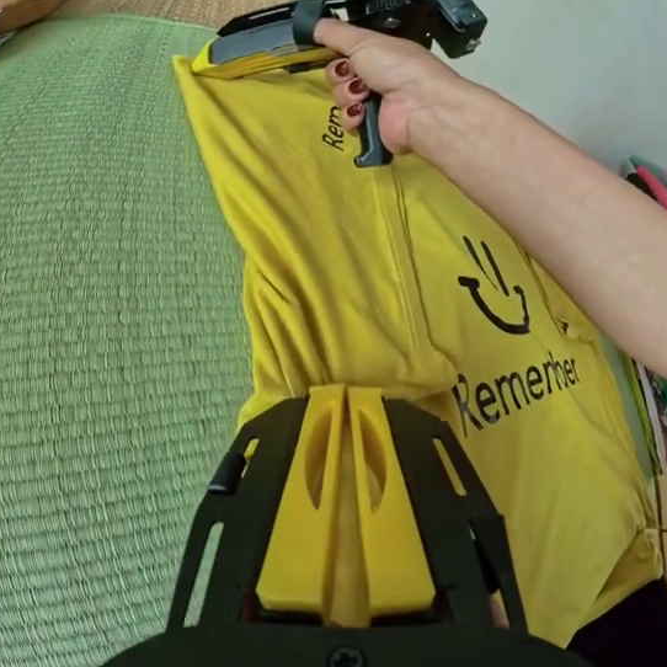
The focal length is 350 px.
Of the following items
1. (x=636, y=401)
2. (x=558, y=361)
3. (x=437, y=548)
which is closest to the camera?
(x=437, y=548)

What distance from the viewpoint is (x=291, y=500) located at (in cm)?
7.6

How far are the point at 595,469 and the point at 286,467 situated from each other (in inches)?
15.24

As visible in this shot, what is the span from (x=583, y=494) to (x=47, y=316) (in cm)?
44.5

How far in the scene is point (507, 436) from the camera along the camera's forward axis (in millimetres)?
235

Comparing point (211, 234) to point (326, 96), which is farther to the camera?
point (326, 96)

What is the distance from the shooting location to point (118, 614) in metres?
0.090

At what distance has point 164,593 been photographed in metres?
0.103

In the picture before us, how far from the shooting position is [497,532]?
6.5 centimetres

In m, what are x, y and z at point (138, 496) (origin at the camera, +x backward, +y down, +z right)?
(-0.117, 0.062, -0.081)

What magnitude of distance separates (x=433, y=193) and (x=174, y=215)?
0.252 m

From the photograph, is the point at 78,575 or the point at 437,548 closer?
the point at 437,548

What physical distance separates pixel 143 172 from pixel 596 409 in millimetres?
513

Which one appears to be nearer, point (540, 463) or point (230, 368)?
point (230, 368)

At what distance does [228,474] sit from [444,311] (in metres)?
0.211

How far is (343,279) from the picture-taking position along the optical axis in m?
0.206

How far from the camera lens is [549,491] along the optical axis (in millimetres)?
238

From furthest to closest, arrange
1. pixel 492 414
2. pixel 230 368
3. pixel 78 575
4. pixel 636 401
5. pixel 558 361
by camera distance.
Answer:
pixel 636 401 → pixel 558 361 → pixel 492 414 → pixel 230 368 → pixel 78 575

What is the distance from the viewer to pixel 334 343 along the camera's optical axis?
176 mm

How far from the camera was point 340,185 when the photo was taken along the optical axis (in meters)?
0.253

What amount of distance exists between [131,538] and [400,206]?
292mm

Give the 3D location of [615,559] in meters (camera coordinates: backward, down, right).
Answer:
(-0.268, 0.256, 0.346)

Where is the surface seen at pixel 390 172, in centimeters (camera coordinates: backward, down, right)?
(-30.1, -14.8, 5.0)
